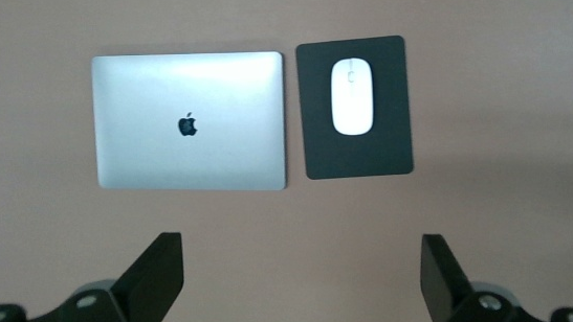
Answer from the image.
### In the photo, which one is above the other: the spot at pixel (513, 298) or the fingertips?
In the photo, the fingertips are above the spot at pixel (513, 298).

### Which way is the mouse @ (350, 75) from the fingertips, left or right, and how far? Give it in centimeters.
Something like 4.4 cm to the right.

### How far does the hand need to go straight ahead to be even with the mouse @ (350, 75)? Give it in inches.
17.3 in in the pointing direction.

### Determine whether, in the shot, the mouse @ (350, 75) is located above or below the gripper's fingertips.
In the shot, the mouse @ (350, 75) is above the gripper's fingertips.

